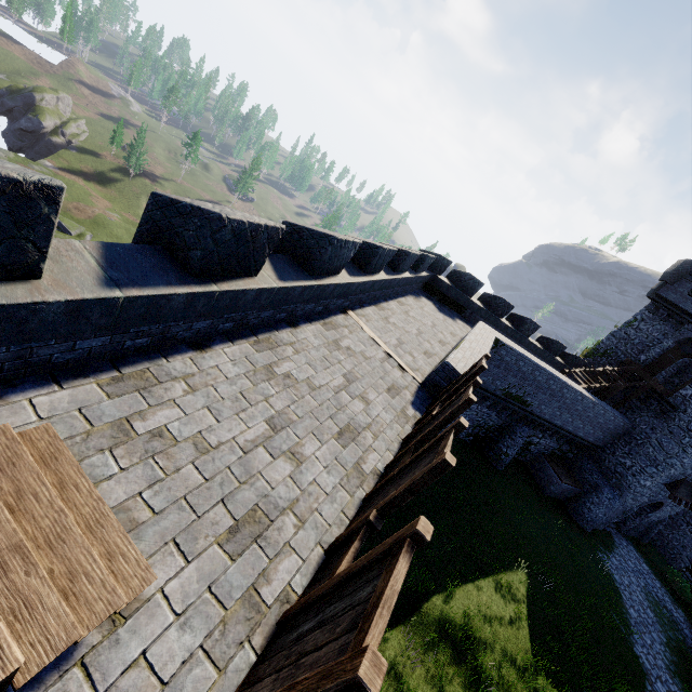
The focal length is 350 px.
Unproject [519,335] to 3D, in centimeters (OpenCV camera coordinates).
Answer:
(1096, -65, 2186)

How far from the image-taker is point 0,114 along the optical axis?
58.3m

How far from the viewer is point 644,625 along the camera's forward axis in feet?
62.0

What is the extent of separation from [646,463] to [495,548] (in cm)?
1428

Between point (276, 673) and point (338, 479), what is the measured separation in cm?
269

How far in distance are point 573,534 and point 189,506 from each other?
26.1 metres

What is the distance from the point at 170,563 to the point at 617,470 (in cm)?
2974

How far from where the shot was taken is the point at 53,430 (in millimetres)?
3301

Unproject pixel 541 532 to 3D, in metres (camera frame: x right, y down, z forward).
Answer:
(11.00, 10.51, 19.50)

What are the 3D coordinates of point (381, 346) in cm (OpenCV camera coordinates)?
(97, 1, 957)

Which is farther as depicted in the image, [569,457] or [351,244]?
[569,457]

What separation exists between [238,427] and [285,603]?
210 centimetres

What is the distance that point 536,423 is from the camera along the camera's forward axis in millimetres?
21547

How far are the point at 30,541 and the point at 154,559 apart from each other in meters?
0.96

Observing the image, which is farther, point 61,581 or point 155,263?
point 155,263

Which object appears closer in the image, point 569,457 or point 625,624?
point 625,624

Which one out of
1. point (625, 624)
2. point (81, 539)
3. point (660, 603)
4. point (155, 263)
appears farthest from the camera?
point (660, 603)

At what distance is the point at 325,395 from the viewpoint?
253 inches

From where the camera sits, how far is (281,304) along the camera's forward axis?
21.8 ft

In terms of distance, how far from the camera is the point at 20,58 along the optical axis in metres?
72.2

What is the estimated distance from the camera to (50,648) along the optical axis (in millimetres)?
2104

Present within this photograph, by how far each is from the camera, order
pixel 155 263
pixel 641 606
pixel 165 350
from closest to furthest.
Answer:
1. pixel 155 263
2. pixel 165 350
3. pixel 641 606

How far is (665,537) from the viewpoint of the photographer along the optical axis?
101ft
